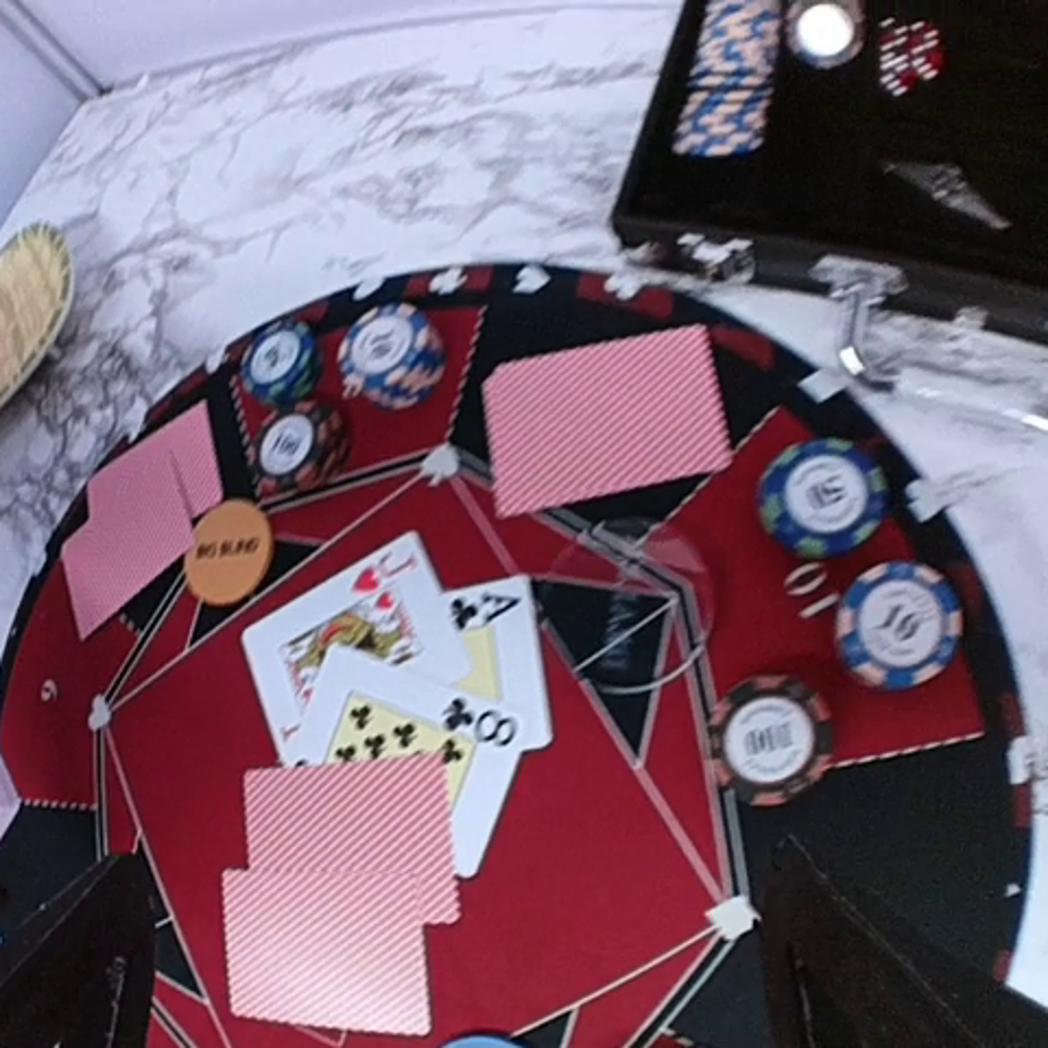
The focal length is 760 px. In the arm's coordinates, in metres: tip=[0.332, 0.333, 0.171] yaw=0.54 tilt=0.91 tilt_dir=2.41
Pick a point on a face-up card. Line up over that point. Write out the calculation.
Face-up card: at (374, 710)
Going straight down, the gripper lands at: (626, 845)
Offset right in the picture ≈ -0.092 m
Offset up in the picture ≈ 0.053 m
Picture right, in the arm's axes = (cos(yaw), sin(yaw)) = (cos(0.54), sin(0.54)) = (0.858, 0.514)
Picture up, in the arm's axes = (-sin(yaw), cos(yaw)) = (-0.514, 0.858)
Move = offset right * picture right + offset up * picture up = -0.092 * (0.858, 0.514) + 0.053 * (-0.514, 0.858) = (-0.106, -0.002) m
Target = tip + move = (0.332, 0.333) + (-0.106, -0.002) = (0.226, 0.331) m
Length of the move = sqrt((-0.106)^2 + (-0.002)^2) = 0.106 m
Already lined up (within 0.02 m)? 0.106 >= 0.02, so no
